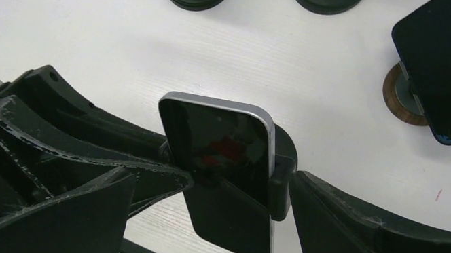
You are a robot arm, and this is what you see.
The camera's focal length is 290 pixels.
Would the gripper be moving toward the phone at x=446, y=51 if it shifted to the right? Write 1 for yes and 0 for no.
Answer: 1
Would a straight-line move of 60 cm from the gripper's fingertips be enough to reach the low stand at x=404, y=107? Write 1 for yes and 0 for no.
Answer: 1
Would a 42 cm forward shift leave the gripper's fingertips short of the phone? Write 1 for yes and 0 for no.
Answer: 0
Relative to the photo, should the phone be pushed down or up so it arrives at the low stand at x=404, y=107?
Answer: Down.
